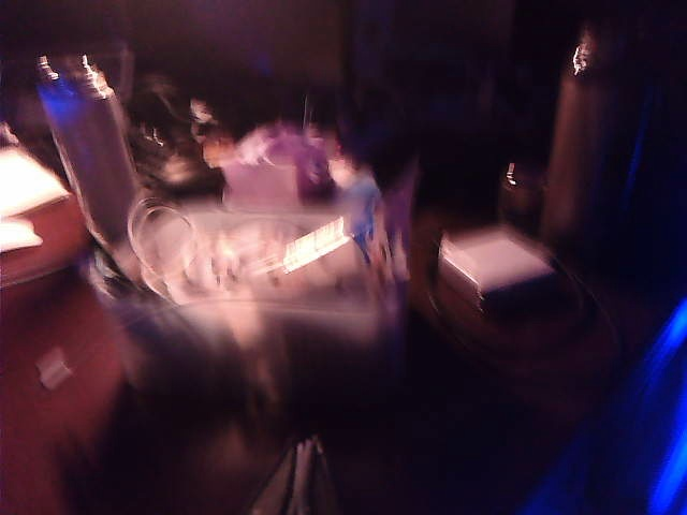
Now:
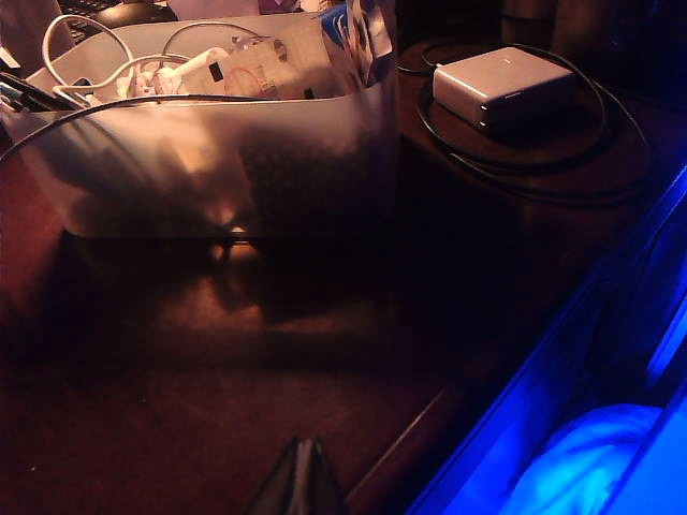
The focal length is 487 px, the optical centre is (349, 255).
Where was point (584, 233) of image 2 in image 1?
[560, 420]
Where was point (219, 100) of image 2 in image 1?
[272, 302]
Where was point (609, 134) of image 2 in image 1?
[584, 323]
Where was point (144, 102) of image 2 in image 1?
[215, 299]
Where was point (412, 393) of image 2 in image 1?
out of view
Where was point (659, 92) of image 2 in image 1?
[629, 284]
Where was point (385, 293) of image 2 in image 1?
[394, 466]
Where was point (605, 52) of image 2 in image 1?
[582, 247]
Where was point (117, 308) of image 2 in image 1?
[171, 464]
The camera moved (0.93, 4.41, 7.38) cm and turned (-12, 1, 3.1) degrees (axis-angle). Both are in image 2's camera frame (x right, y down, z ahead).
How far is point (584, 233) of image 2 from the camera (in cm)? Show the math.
Match in image 1: (560, 420)
Lens distortion: small
Corrected for the turn = (560, 420) rotated by (12, -1, -3.1) degrees = (546, 301)
Parallax in y = 301 - 233 = 68 px
Pixels from centre = 301 - 255 = 46 px
Depth = (focal length * move down - pixels from centre * move ahead) / parallax = (487 * 4.41 - 46 * 7.38) / 68 = (2147.67 - 339.48) / 68 = 1808.19 / 68 = 26.6 cm
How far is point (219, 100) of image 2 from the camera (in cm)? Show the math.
Match in image 1: (272, 302)
Lens distortion: small
Corrected for the turn = (272, 302) rotated by (12, -1, -3.1) degrees = (263, 204)
Parallax in y = 204 - 100 = 104 px
Pixels from centre = 204 - 255 = -51 px
Depth = (focal length * move down - pixels from centre * move ahead) / parallax = (487 * 4.41 - (-51) * 7.38) / 104 = (2147.67 - (-376.38)) / 104 = 2524.05 / 104 = 24.3 cm
